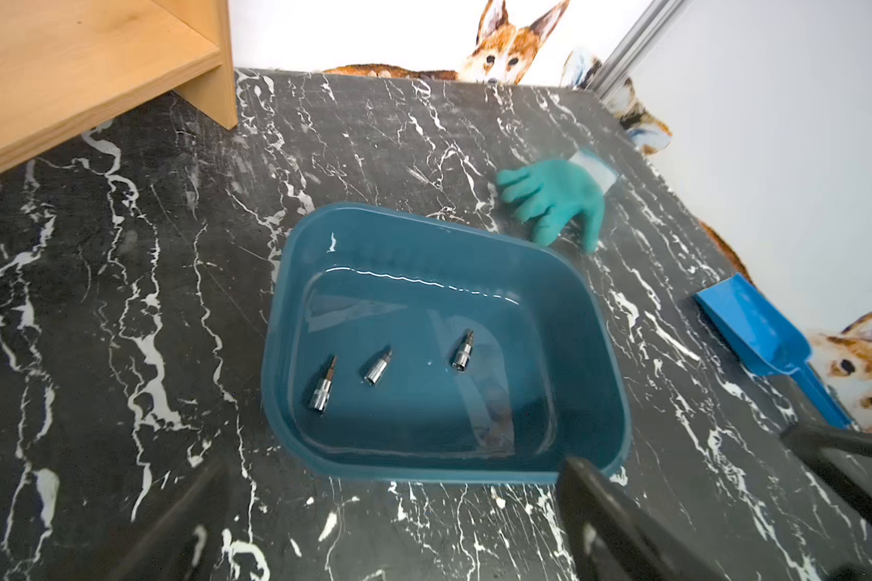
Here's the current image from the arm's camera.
[request] left or right to line up w/ the teal-green rubber glove @ (558, 191)?
[reply] right
[request] How far ahead of the fingertips is the teal-green rubber glove @ (558, 191), measured along the gripper's pointing direction? (in cm)
[reply] 35.3
